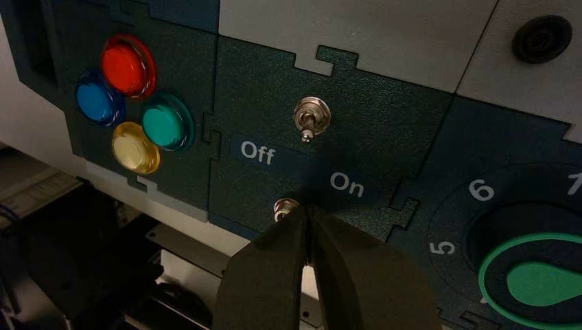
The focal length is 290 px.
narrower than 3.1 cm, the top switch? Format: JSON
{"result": true}
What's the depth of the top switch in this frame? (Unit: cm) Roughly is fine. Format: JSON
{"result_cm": 12}
